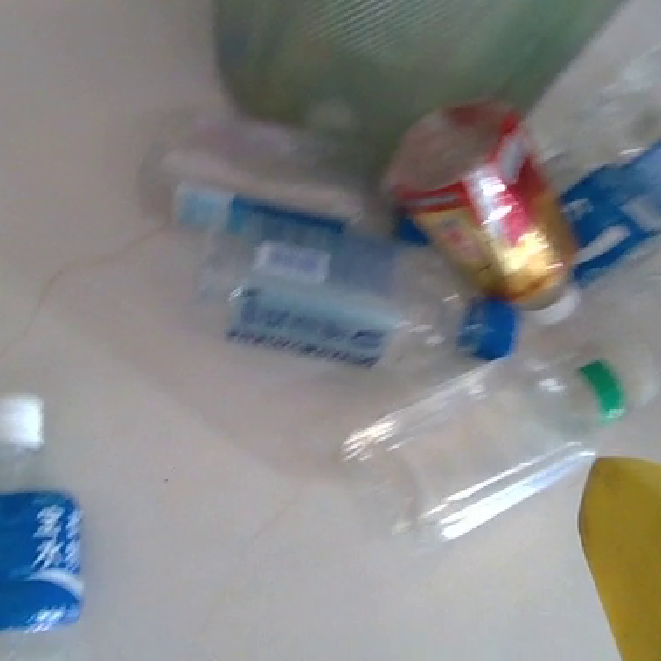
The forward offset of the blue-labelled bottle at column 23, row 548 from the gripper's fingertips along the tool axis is 0.104 metres.
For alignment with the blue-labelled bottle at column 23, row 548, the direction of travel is left.
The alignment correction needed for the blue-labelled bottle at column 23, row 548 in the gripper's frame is 0.088 metres to the left and 0.135 metres down.
